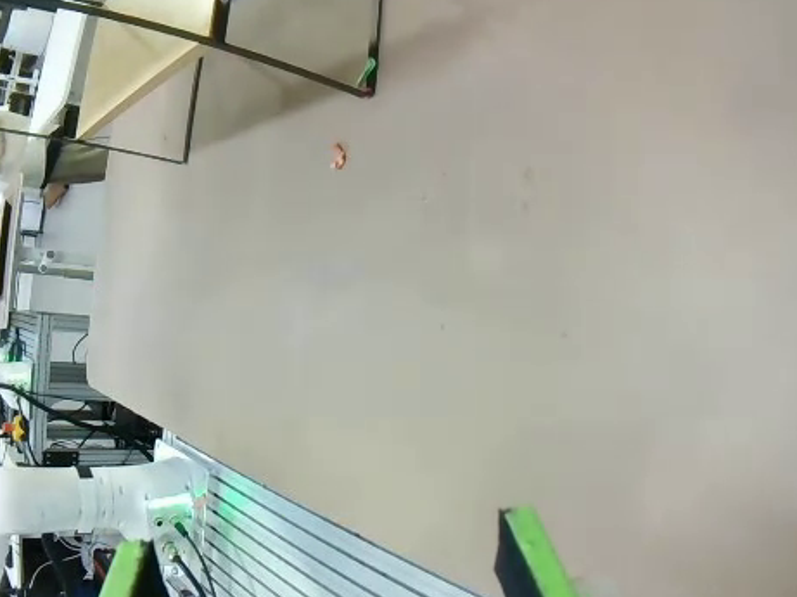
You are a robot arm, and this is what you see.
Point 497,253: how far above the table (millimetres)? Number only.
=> 0
